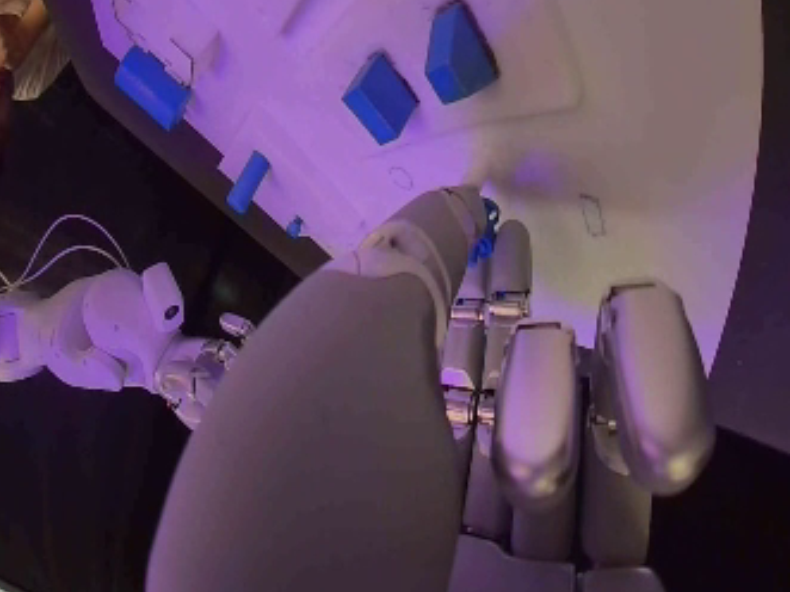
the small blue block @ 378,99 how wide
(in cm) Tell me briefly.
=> About 2.2 centimetres.
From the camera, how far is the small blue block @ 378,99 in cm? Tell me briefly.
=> Approximately 9.9 centimetres.
